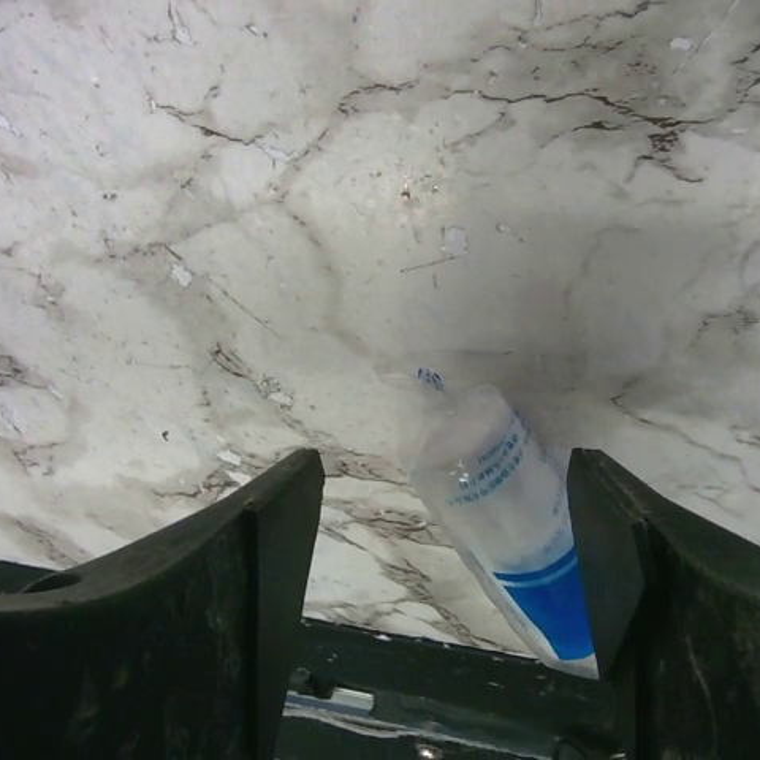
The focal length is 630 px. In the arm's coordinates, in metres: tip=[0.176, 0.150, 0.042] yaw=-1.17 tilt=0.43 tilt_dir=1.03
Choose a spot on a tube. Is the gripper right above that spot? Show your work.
Tube: at (502, 524)
Going straight down, the gripper lands at: (457, 432)
Gap right in the picture ≈ 0.014 m
Gap up in the picture ≈ -0.021 m
Picture right, in the arm's axes = (cos(yaw), sin(yaw)) = (cos(-1.17), sin(-1.17)) = (0.390, -0.921)
Picture up, in the arm's axes = (-sin(yaw), cos(yaw)) = (0.921, 0.390)
Move = gap right * picture right + gap up * picture up = 0.014 * (0.390, -0.921) + (-0.021) * (0.921, 0.390) = (-0.014, -0.021) m
Goal = tip + move = (0.176, 0.150) + (-0.014, -0.021) = (0.162, 0.129) m
Distance to move = sqrt((-0.014)^2 + (-0.021)^2) = 0.025 m
Lined up (within 0.02 m)? 0.025 >= 0.02, so no
